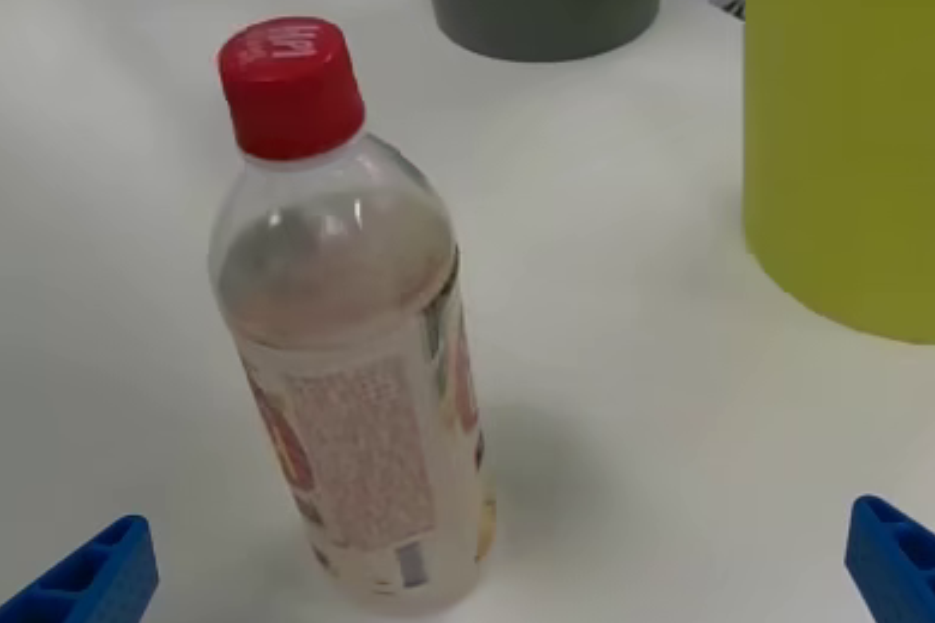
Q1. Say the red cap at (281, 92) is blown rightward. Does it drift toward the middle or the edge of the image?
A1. the middle

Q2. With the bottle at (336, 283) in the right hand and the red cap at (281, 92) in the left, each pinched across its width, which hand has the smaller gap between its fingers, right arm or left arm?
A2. left arm

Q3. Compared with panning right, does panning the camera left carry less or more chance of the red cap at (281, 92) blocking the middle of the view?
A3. more

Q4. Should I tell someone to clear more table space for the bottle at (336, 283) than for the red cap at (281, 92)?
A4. yes

